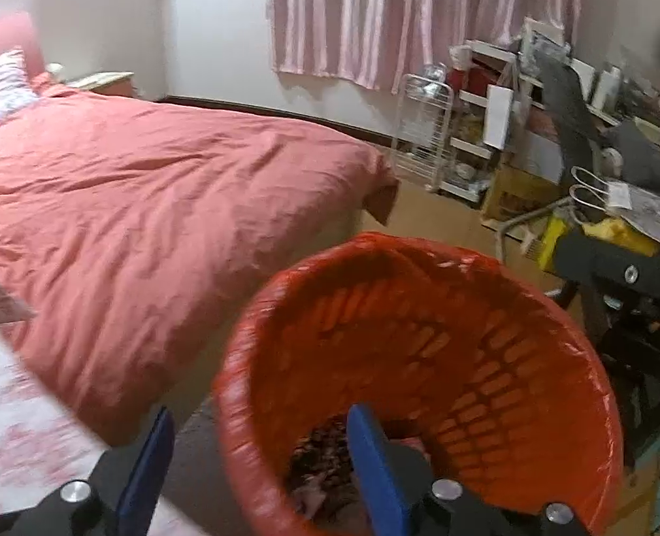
The red bin at column 415, row 414 vs the spot at pixel column 419, row 517, which is nearer the lens? Return JSON.
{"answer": "spot at pixel column 419, row 517"}
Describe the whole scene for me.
This is a bedroom with a bed covered in a pinkish-red spread and striped pink curtains on the far wall. A red-orange plastic basket with slotted sides is in the foreground, close to the gripper's fingers. Shelves and a lot of clutter fill the right side of the room.
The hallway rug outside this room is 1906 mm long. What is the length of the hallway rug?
The hallway rug is 1906 mm long.
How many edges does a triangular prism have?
A triangular prism has nine edges.
From the camera's viewpoint, is the spot at pixel column 464, row 82 closer in than the spot at pixel column 441, row 364? Return JSON.
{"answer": false}
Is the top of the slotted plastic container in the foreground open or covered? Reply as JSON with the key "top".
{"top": "open"}
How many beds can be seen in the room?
One bed
